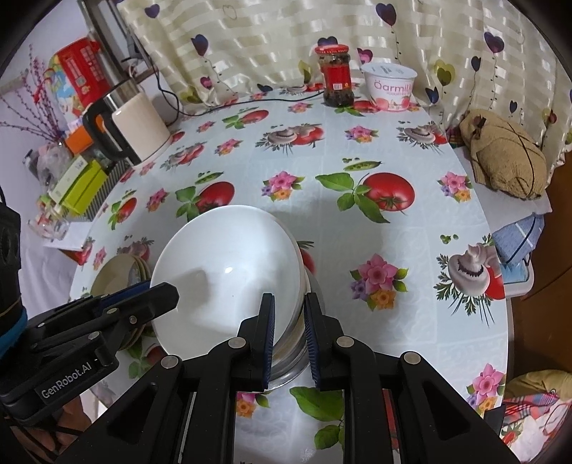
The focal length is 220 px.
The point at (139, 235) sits 322 mm from the camera.
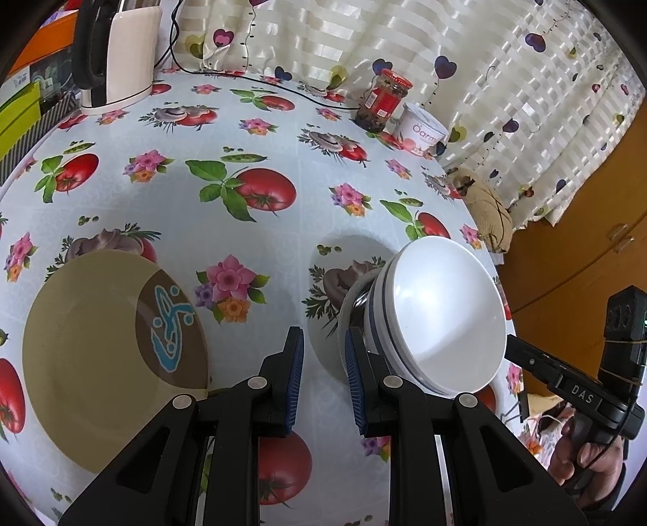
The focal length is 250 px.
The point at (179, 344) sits 124 mm from the camera.
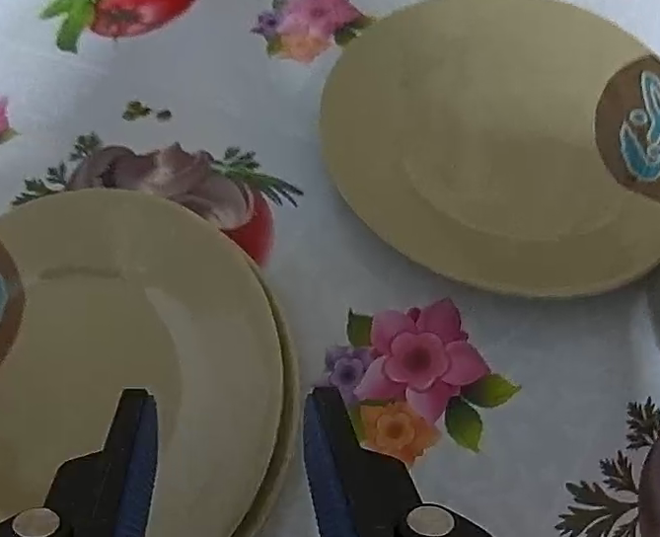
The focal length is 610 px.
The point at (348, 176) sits 205 mm from the camera.
